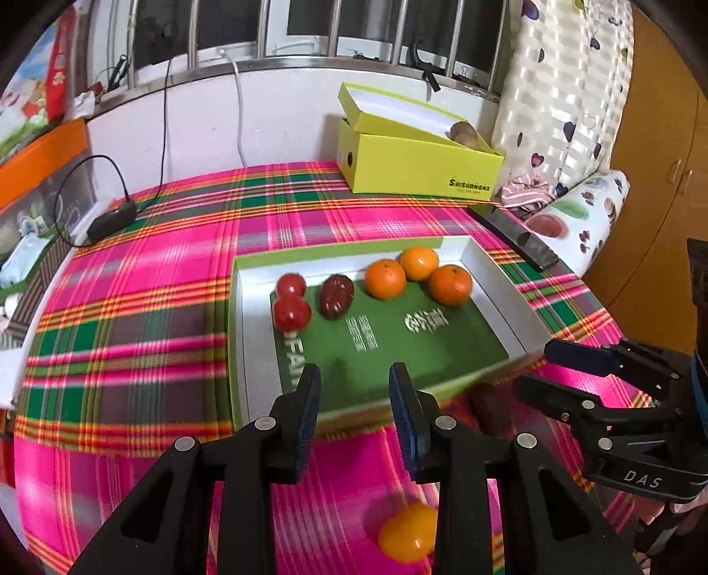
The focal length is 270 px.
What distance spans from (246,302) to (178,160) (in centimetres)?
45.9

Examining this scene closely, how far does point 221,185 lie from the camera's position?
1.306 feet

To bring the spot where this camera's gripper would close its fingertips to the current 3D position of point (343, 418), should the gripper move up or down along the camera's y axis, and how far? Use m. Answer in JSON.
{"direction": "down", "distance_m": 0.031}

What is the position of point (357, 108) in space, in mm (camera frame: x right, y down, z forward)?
(5, -263, 307)

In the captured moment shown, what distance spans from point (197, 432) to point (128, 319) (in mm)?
143

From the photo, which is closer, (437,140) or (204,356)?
(204,356)

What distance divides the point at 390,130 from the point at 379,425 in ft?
1.184

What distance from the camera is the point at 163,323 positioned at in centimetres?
20.1

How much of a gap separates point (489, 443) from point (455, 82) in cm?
71.8

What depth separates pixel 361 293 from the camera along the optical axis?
9.68 inches

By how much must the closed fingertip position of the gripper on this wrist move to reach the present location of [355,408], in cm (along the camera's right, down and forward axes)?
(0.1, 2.3, 0.9)

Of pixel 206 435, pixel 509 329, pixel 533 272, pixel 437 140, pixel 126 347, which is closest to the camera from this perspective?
pixel 206 435

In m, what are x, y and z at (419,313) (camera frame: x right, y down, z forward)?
(0.058, 0.011, 0.237)

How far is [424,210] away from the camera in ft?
1.257

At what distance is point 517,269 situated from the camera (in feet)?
1.015

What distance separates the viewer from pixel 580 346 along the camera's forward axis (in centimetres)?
13.5

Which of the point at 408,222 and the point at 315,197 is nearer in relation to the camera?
the point at 408,222

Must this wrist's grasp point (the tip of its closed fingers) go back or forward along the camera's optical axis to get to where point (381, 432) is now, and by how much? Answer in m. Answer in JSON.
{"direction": "forward", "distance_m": 0.034}

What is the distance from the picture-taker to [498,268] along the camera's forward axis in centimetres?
24.3

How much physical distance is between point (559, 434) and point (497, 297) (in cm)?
15.0

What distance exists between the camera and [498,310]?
25.0cm

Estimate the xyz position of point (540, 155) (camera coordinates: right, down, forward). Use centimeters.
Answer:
(53.5, -41.7, 56.3)

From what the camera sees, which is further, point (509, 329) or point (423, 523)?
point (509, 329)

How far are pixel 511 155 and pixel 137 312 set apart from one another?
0.812 metres

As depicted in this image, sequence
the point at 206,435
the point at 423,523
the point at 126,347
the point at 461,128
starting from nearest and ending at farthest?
the point at 423,523 → the point at 206,435 → the point at 126,347 → the point at 461,128

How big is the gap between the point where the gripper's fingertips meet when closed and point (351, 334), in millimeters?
85

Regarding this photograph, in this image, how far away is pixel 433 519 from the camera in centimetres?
10.6
